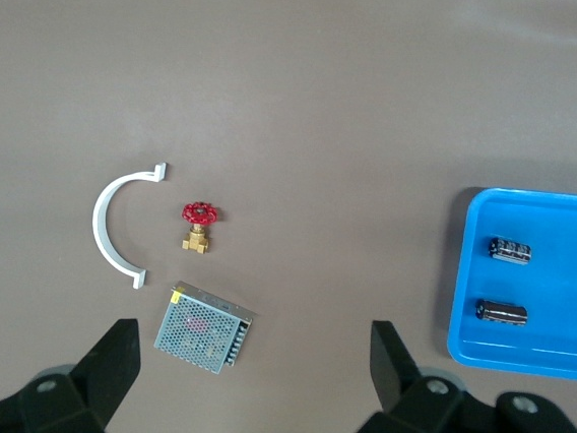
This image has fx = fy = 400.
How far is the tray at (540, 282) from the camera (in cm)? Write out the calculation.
Real size ~ 26.4 cm
Edge pixels: (523, 373), (539, 192)
Size in the image = sqrt((539 - 523)**2 + (373 - 192)**2) = 182 px
Depth = focal length * real size / size in the image = 400 * 26.4 / 182 = 58.0 cm
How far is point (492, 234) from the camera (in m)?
0.576
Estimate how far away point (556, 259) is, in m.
0.571
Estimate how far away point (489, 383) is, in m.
0.604
